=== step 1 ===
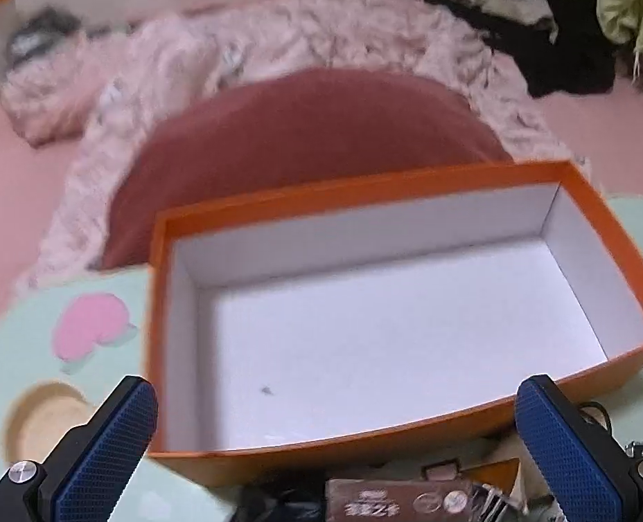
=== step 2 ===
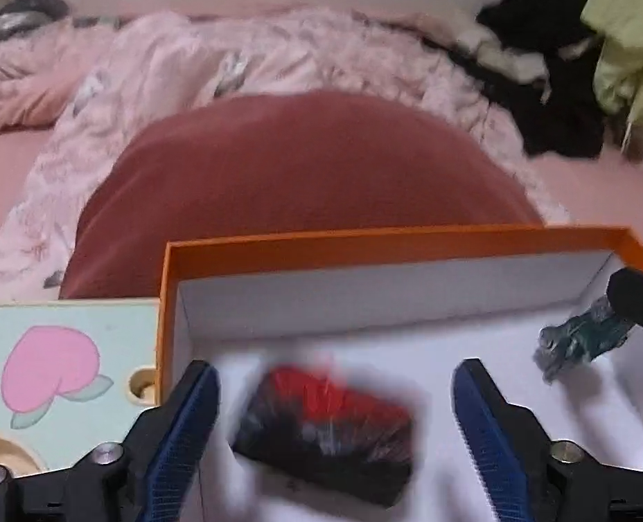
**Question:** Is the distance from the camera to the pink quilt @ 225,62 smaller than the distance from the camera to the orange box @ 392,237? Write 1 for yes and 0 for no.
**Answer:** 0

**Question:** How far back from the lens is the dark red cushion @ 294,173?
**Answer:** 242 millimeters.

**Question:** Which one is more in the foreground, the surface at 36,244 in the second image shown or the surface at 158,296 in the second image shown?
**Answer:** The surface at 158,296 in the second image shown.

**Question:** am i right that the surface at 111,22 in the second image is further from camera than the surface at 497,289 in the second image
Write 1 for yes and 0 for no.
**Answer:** 1

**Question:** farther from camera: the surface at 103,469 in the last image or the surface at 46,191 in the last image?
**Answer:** The surface at 46,191 in the last image.

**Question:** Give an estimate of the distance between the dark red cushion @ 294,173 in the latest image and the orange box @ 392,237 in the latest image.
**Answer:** 93 millimeters.

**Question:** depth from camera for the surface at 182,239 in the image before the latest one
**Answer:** 223 millimeters.

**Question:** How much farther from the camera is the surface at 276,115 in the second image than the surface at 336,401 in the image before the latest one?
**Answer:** 65 millimeters.

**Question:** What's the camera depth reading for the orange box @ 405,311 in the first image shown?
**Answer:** 239 millimeters.

